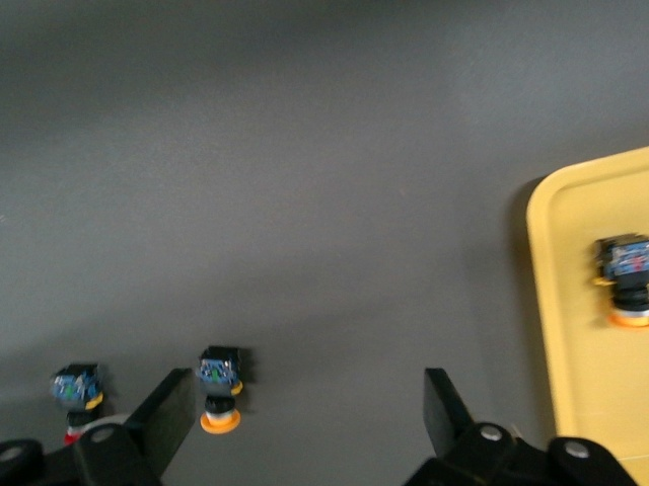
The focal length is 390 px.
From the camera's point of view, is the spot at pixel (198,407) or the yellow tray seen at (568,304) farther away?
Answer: The spot at pixel (198,407), by depth.
